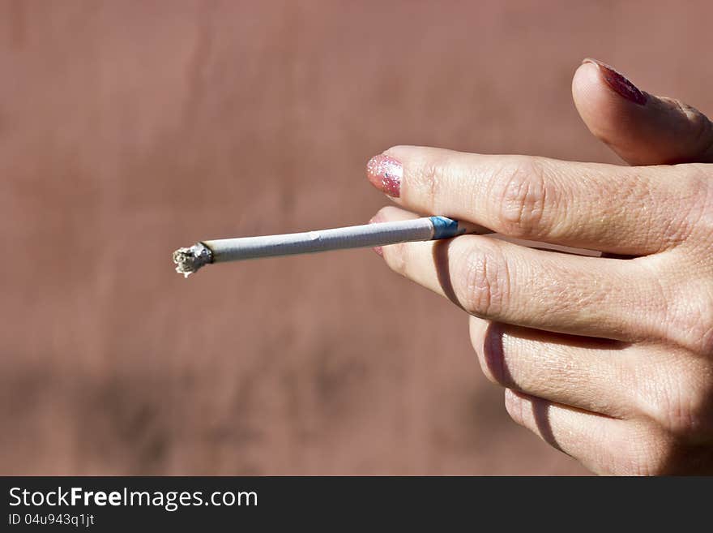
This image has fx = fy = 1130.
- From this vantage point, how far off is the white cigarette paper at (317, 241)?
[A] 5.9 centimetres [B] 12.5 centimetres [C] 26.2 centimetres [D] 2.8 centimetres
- [C]
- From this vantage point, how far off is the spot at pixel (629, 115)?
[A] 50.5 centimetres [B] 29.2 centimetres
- [B]
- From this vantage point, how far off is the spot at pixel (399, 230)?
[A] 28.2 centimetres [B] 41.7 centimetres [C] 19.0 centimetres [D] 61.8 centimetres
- [A]
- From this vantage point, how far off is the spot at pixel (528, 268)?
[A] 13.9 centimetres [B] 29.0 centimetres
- [B]
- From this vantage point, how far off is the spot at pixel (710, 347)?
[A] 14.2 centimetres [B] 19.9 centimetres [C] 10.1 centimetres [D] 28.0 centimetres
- [D]
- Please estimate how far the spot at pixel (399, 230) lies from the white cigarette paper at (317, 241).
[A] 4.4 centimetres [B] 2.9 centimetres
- [B]
